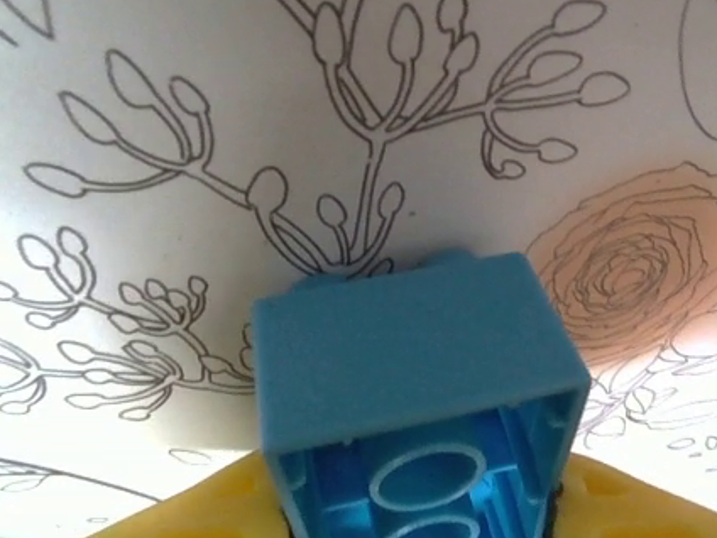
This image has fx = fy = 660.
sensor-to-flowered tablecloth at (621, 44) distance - 6.6 centimetres
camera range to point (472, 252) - 8.2 centimetres
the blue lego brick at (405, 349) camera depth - 7.0 centimetres
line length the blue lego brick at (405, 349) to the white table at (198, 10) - 3.8 centimetres
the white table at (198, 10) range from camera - 5.6 centimetres
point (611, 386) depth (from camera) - 11.1 centimetres
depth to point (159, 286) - 7.5 centimetres
